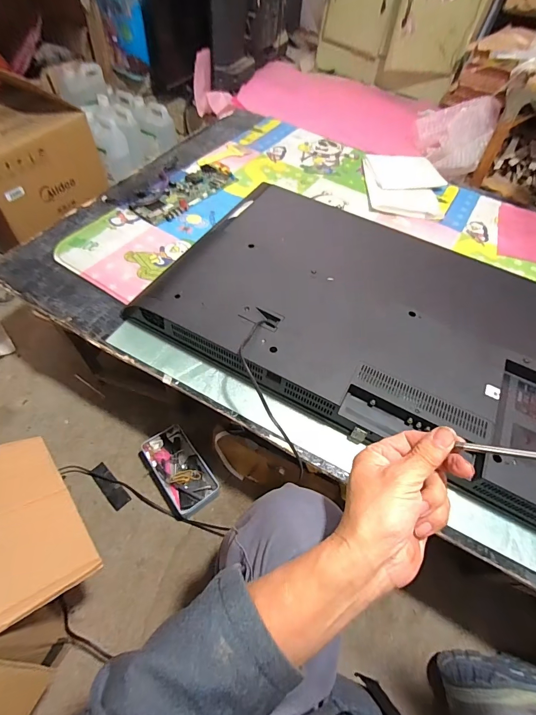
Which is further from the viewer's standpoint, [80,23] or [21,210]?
[80,23]

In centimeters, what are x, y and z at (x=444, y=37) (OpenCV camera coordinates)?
(66.2, -119.7, 130.0)

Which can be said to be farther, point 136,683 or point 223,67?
point 223,67

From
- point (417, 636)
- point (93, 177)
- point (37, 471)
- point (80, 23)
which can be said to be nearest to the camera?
point (37, 471)

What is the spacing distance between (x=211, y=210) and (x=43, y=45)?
98.0 cm

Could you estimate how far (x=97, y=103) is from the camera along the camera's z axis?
4.058ft

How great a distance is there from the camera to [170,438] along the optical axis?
0.812m

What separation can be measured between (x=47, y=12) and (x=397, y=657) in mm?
2080

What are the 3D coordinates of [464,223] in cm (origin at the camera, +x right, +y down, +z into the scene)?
(50.3, -34.4, 89.0)

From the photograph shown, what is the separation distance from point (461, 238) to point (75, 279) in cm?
88.9

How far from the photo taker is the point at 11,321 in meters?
0.986

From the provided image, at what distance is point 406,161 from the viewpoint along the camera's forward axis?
1.017 metres

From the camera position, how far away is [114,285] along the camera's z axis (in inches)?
27.57

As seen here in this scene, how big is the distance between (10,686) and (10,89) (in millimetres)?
1413

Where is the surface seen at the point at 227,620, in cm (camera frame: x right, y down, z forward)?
(-3.1, 20.2, 26.8)

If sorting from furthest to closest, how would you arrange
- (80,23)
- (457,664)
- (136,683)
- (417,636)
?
1. (80,23)
2. (417,636)
3. (457,664)
4. (136,683)

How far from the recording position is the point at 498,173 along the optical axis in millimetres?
1084

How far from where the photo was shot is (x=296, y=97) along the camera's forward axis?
4.819ft

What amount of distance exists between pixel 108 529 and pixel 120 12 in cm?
153.9

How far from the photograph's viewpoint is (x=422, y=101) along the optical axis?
5.017 ft

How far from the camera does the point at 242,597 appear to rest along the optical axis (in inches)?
10.91

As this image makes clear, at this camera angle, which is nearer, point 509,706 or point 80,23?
point 509,706

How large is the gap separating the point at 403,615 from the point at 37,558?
2.107 ft
